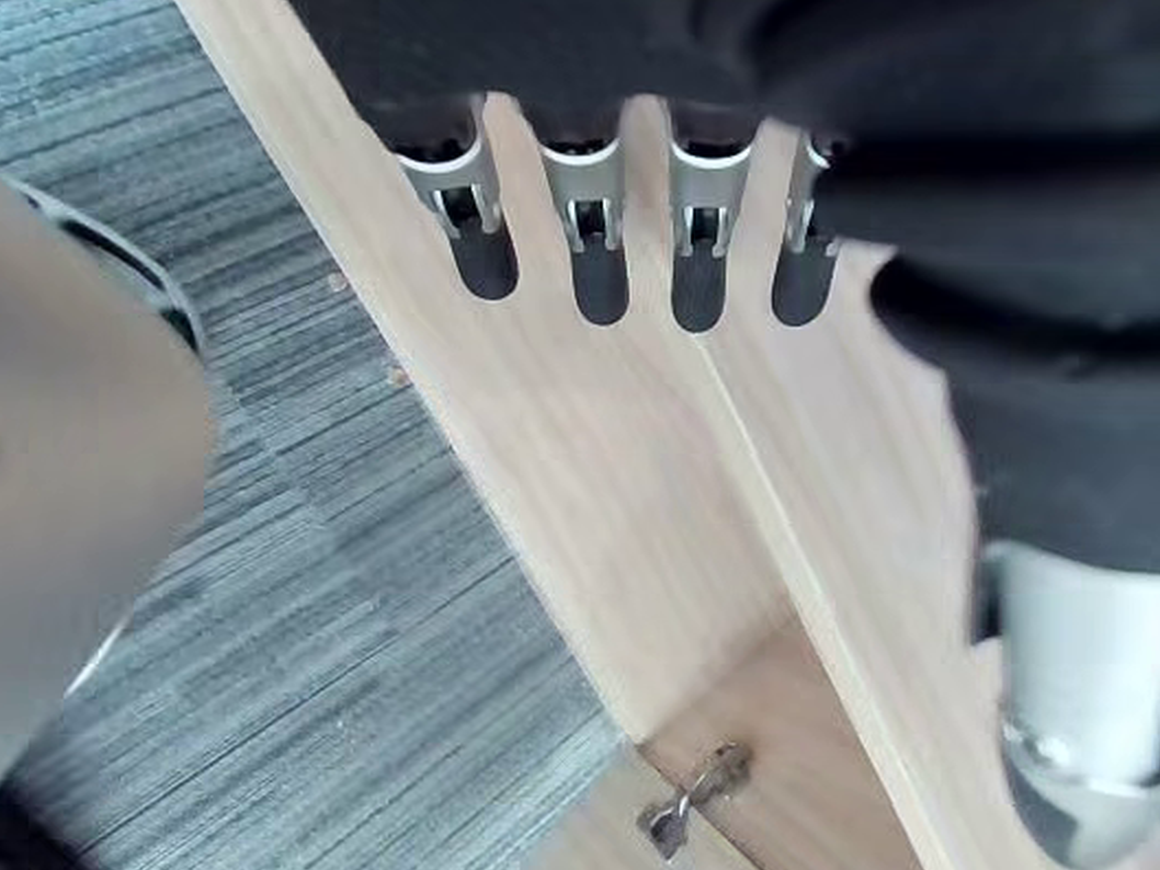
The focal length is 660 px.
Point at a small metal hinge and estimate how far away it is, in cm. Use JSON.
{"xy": [663, 822], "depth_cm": 52.8}
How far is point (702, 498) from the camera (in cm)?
63.2
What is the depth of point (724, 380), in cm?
17.2
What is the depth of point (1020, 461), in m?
0.049
